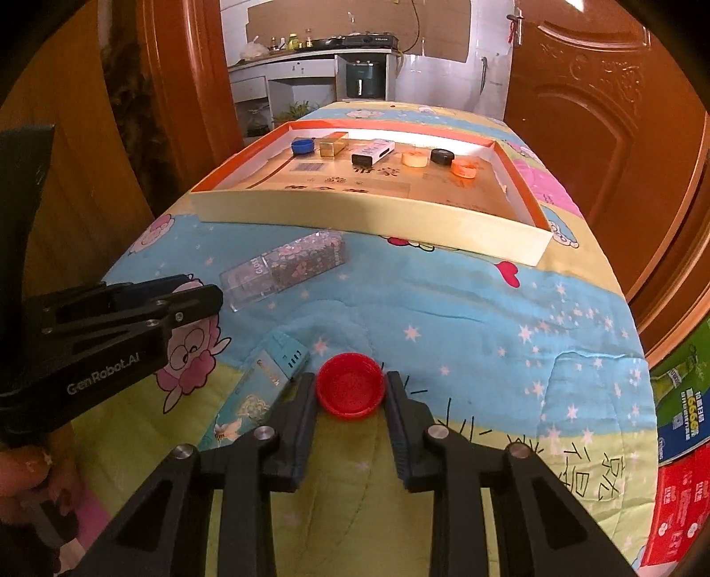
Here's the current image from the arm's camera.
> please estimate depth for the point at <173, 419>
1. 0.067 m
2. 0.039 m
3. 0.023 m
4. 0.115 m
4.
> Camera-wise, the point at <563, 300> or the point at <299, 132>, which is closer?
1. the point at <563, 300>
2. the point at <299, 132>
1.
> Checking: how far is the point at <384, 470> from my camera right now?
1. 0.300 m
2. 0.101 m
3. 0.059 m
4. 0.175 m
2.
